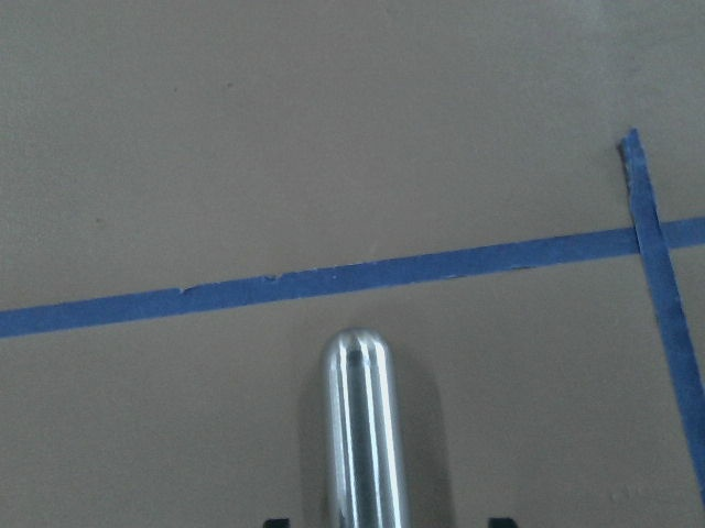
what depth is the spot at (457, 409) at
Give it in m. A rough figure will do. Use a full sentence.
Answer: From the viewpoint of this photo, the spot at (457, 409) is 0.17 m away.
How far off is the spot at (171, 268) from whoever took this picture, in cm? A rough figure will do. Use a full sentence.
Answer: From where the picture was taken, the spot at (171, 268) is about 19 cm away.
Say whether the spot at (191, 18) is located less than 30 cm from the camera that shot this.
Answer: yes
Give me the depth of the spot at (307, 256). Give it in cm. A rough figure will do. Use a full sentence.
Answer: Relative to the camera, the spot at (307, 256) sits at a depth of 18 cm.
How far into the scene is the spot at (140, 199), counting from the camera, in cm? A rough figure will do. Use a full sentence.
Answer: The spot at (140, 199) has a depth from the camera of 19 cm.
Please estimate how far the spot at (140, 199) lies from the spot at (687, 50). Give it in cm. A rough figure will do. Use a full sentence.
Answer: The straight-line distance between the spot at (140, 199) and the spot at (687, 50) is 22 cm.
